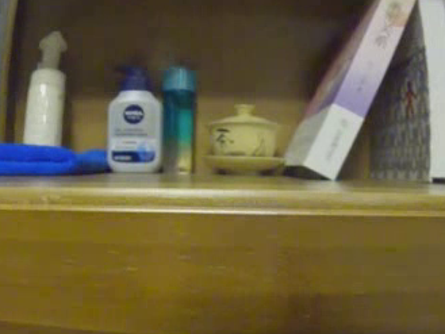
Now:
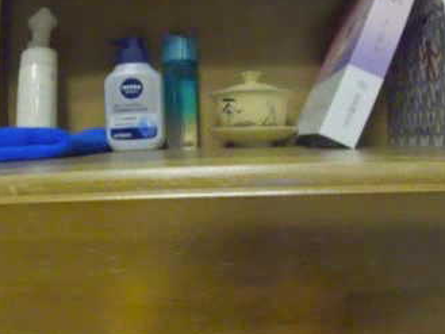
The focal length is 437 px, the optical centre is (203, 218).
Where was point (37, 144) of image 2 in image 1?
[46, 161]
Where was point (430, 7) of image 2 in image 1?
[413, 50]
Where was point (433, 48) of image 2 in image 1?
[413, 88]
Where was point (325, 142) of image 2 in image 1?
[308, 173]
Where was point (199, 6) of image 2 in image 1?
[201, 38]
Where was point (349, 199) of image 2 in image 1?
[332, 220]
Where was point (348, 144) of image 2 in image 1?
[329, 175]
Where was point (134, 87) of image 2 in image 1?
[136, 113]
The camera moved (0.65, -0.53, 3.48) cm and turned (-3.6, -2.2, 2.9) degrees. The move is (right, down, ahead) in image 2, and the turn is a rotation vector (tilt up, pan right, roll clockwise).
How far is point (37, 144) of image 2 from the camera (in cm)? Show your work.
Same point in image 1: (46, 161)
Lens distortion: too large to triangulate
Depth ≈ 34.1 cm
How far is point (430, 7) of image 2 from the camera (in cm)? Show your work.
Same point in image 1: (413, 50)
Lens distortion: too large to triangulate
Depth ≈ 30.1 cm
